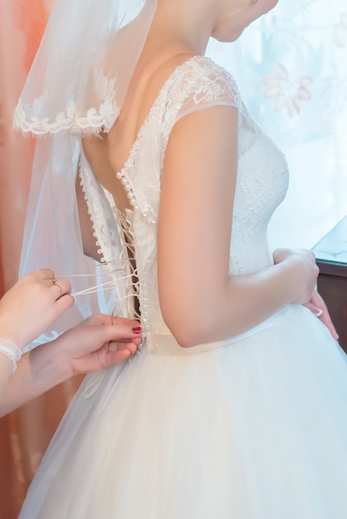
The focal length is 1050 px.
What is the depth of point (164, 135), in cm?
141.8
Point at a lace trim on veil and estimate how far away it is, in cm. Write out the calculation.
Position in the image: (65, 118)
Edge pixels: (13, 119), (116, 118)
Span in pixels = √((116 − 13)² + (119 − 118)²) = 103 px
Real span ≈ 14.8 cm
Depth = focal length × real span ÷ span in pixels = 1050 × 14.8 ÷ 103 = 150.9 cm
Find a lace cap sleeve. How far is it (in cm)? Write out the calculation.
Position in the image: (202, 87)
Edge pixels: (168, 90), (236, 84)
Span in pixels = √((236 − 168)² + (90 − 84)²) = 68 px
Real span ≈ 9.1 cm
Depth = focal length × real span ÷ span in pixels = 1050 × 9.1 ÷ 68 = 140.5 cm
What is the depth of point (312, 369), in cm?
154.9
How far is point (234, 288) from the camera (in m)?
1.42
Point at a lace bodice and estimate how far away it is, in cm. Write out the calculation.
Position in the image: (148, 181)
Edge pixels: (120, 311), (237, 92)
Span in pixels = √((237 − 120)² + (311 − 92)²) = 248 px
Real span ≈ 36.0 cm
Depth = focal length × real span ÷ span in pixels = 1050 × 36.0 ÷ 248 = 152.4 cm
